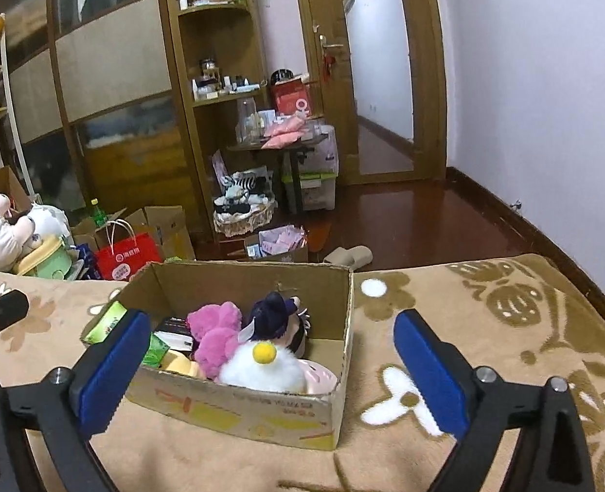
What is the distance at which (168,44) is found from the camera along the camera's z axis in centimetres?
96.2

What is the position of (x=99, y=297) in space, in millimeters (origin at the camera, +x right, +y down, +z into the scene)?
(-362, 99, 447)

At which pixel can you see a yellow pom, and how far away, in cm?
(263, 352), 18.9 cm

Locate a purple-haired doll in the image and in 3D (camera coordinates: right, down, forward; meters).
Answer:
[274,317], at (-0.024, 0.063, 0.259)

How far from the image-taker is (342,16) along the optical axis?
141.1cm

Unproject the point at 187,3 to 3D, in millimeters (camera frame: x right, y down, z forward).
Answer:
(-467, -1036, 903)

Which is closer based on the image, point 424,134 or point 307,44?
point 307,44

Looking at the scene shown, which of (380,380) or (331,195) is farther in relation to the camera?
(331,195)

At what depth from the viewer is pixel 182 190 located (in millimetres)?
1360

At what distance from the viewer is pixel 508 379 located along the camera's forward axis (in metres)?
0.243

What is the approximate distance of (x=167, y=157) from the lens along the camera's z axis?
1292 mm

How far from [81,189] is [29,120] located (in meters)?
0.568

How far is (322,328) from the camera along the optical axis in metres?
0.335

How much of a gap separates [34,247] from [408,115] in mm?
2100

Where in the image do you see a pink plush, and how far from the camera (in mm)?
(216,337), 280 mm

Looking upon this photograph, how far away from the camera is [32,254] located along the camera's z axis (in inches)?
26.34

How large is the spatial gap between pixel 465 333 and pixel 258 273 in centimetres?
25.5

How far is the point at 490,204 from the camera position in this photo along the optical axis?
4.872 feet

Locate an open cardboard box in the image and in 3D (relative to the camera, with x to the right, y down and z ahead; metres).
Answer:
[250, 414], at (-0.037, 0.132, 0.205)

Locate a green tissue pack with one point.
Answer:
(111, 322)

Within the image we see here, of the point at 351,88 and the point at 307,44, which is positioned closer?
the point at 307,44

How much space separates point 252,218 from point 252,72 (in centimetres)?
73.0
